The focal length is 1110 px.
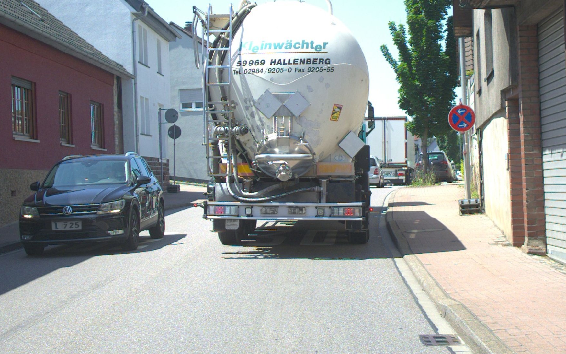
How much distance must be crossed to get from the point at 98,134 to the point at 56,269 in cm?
1866

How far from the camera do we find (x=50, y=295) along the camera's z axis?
1230 cm

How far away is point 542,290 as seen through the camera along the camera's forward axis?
36.6 feet

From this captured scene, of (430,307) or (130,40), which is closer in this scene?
(430,307)

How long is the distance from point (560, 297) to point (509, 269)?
3196mm

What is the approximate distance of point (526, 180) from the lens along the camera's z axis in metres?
16.5

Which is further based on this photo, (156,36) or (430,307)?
(156,36)

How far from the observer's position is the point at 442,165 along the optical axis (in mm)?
54731

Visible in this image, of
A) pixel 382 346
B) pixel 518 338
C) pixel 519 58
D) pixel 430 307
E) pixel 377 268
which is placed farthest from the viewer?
pixel 519 58

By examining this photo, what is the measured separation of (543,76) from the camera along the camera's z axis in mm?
15284

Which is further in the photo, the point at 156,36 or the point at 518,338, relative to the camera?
the point at 156,36

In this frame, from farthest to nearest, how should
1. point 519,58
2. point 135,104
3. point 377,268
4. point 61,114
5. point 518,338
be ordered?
1. point 135,104
2. point 61,114
3. point 519,58
4. point 377,268
5. point 518,338

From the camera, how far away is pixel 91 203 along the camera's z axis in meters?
17.9

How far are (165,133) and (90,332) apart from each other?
37.1 meters

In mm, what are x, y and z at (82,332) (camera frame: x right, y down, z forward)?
(-1711, 1317, 9460)

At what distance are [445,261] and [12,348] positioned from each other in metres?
7.55

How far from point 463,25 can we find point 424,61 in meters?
2.48

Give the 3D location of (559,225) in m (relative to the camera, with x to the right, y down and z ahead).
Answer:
(3.76, 0.66, 15.12)

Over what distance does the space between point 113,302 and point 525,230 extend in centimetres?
750

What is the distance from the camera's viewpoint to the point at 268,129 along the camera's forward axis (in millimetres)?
15723

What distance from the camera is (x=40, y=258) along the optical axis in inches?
694

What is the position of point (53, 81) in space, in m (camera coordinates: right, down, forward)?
(-5.99, -2.47, 28.92)

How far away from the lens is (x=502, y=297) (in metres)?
10.9
